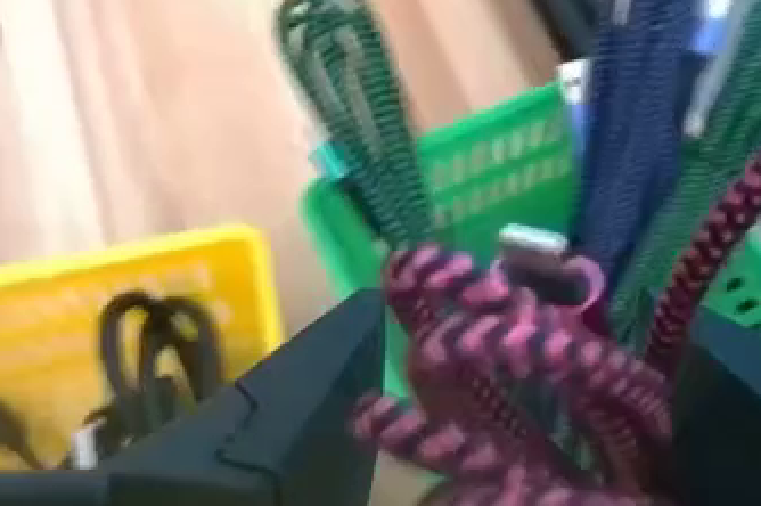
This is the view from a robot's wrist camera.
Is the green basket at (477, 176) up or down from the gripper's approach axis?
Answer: down
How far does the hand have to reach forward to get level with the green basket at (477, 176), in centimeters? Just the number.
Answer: 12.5
